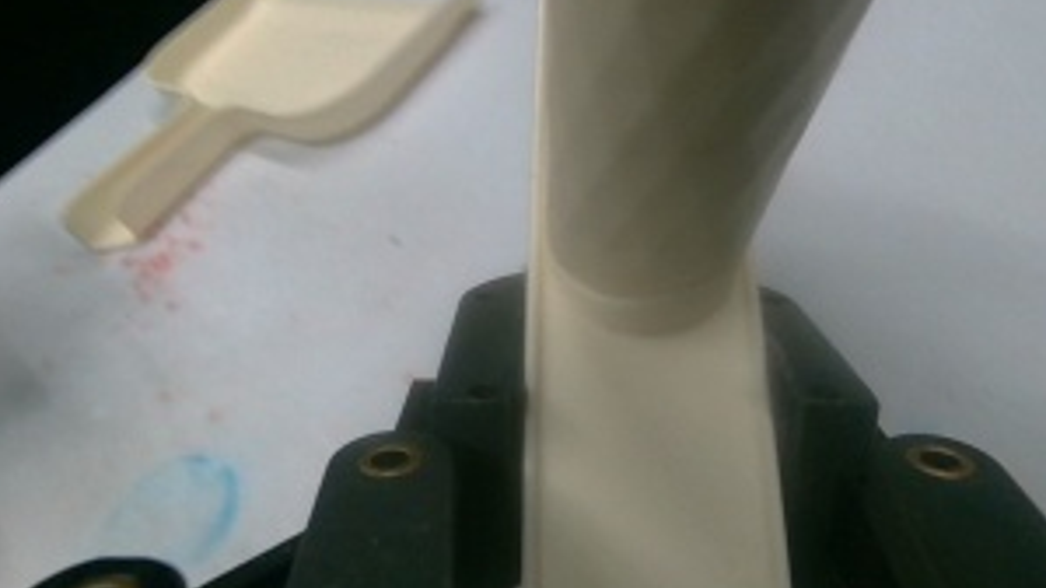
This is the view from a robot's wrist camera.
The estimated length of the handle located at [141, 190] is 8.1 cm.
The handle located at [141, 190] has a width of 3.3 cm.
